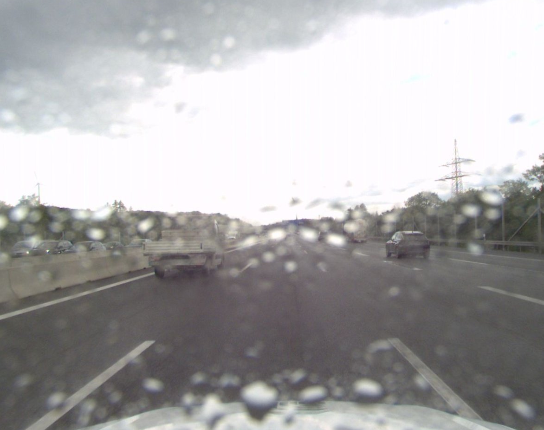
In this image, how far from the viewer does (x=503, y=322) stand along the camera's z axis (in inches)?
292

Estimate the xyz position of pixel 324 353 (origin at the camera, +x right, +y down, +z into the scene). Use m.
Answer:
(0.68, 1.78, 5.76)

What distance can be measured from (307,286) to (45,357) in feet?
26.9

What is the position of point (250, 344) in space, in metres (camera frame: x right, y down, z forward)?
(-0.29, 1.83, 6.36)

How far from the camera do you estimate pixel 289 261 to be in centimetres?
2646

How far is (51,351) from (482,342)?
5.92m

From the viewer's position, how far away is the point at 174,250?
1373 centimetres

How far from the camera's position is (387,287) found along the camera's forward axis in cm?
1251

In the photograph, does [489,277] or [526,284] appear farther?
[489,277]

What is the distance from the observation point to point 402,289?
12.1m

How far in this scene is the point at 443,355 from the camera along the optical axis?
557cm

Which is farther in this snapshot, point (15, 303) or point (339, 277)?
point (339, 277)

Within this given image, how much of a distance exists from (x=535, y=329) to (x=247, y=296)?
21.2 ft

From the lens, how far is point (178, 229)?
54.4ft

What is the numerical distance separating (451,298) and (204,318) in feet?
18.4

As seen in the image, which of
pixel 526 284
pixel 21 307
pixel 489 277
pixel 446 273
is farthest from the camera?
pixel 446 273

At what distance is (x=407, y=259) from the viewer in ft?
80.4

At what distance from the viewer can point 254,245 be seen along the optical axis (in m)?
71.7

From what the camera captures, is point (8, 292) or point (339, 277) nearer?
point (8, 292)

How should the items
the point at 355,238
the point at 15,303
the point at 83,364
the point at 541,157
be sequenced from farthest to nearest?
the point at 541,157
the point at 355,238
the point at 15,303
the point at 83,364

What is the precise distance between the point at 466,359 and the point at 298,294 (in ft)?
21.1

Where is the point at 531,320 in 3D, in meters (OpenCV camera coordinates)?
(4.39, 1.77, 7.44)

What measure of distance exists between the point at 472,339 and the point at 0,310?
9274 mm
